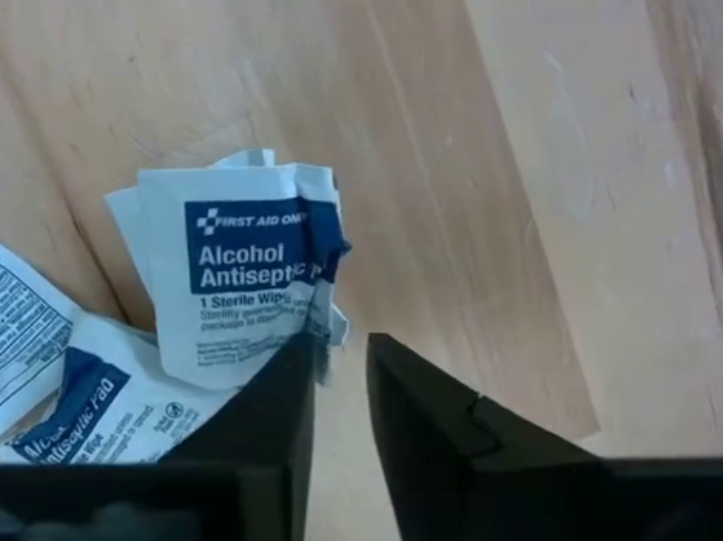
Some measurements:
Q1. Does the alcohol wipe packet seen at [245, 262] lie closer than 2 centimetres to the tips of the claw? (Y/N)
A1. N

